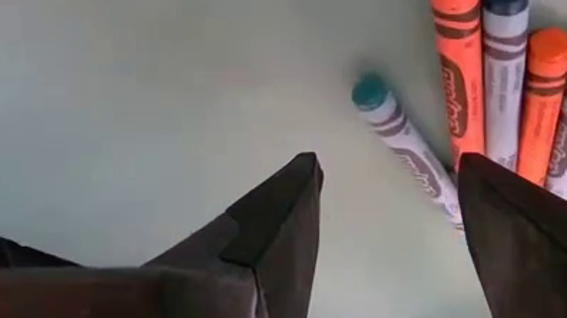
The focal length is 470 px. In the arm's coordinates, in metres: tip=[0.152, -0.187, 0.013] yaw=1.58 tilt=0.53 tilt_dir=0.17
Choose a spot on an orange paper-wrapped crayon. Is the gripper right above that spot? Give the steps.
Orange paper-wrapped crayon: at (464, 105)
Going straight down, the gripper lands at: (377, 108)
Gap right in the image: about 0.024 m
Gap up in the image: about -0.001 m
Image right, in the arm's axes = (cos(yaw), sin(yaw)) = (cos(1.58), sin(1.58)) = (-0.009, 1.000)
Image up, in the arm's axes = (-sin(yaw), cos(yaw)) = (-1.000, -0.009)
Move = gap right * image right + gap up * image up = 0.024 * (-0.009, 1.000) + (-0.001) * (-1.000, -0.009) = (0.001, 0.024) m
Target = tip + move = (0.152, -0.187) + (0.001, 0.024) = (0.153, -0.163) m
Distance to move = sqrt(0.001^2 + 0.024^2) = 0.024 m
Lined up (within 0.02 m)? 0.024 >= 0.02, so no
